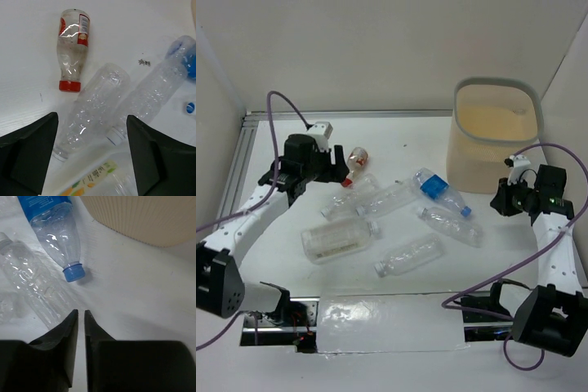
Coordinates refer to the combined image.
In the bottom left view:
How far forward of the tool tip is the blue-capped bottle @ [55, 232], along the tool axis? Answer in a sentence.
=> Projected onto the approach axis, the distance from the fingertips to the blue-capped bottle @ [55, 232] comes to 6.0 in.
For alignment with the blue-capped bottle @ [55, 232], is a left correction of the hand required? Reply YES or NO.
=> YES.
